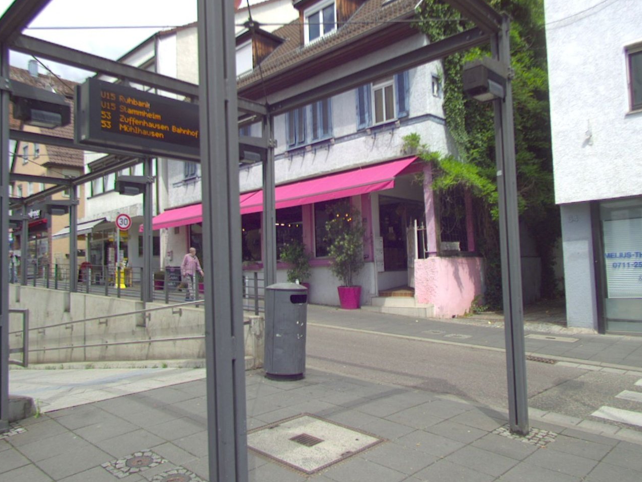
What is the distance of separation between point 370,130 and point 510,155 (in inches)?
392

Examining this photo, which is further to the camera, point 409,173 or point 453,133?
point 409,173

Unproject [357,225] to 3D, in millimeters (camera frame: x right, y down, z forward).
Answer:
(975, -404, 13433)

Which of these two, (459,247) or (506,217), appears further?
(459,247)

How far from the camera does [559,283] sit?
1708 centimetres

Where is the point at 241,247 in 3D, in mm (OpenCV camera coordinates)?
(-2811, 206, 17890)

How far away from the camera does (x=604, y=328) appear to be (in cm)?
984

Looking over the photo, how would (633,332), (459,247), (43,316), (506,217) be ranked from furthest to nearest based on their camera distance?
(459,247) > (43,316) > (633,332) > (506,217)

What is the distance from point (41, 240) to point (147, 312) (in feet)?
88.6

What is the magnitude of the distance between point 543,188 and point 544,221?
264 centimetres

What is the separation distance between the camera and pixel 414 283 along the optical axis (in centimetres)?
1337

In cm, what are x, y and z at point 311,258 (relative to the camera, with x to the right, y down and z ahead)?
(-29, 51, 1507)

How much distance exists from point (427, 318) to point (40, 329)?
853cm

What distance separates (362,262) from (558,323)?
5.15m

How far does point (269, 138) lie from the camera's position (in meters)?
6.20

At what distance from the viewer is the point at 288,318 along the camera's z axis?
11759 mm

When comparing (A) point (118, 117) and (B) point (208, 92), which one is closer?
(B) point (208, 92)

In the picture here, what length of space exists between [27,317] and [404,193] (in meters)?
10.6

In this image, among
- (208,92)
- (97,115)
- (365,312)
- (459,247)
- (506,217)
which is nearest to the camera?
(208,92)

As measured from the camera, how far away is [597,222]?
10.0 metres

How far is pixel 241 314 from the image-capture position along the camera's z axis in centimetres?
1236

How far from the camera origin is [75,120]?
4523 mm

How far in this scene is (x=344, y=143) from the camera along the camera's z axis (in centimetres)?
1448
